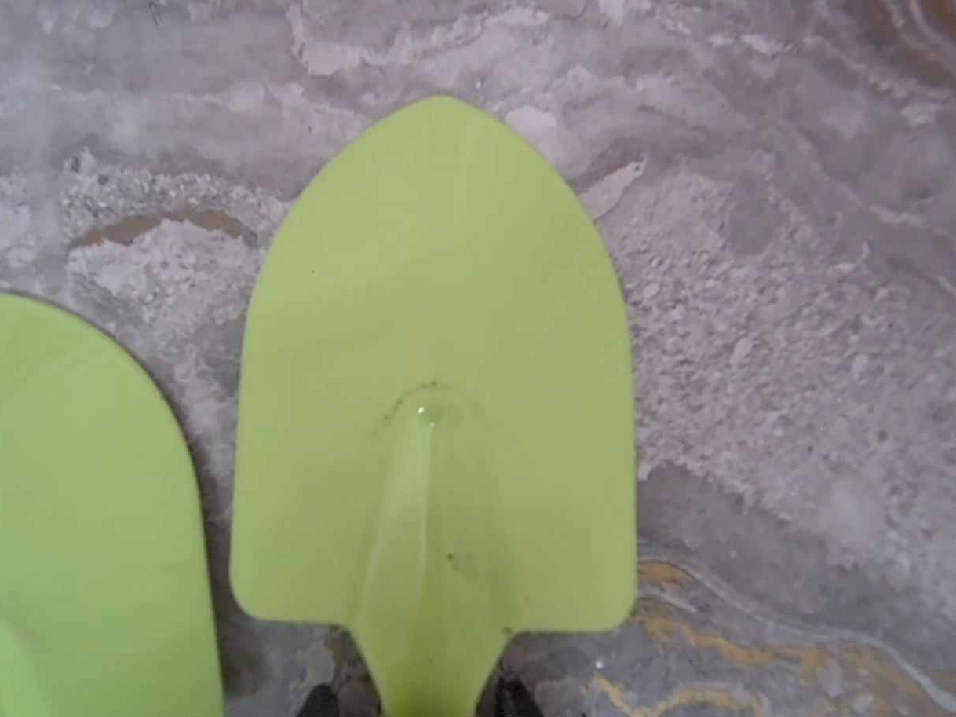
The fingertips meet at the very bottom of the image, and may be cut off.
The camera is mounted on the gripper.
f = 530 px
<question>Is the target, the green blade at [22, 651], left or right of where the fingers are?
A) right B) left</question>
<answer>B</answer>
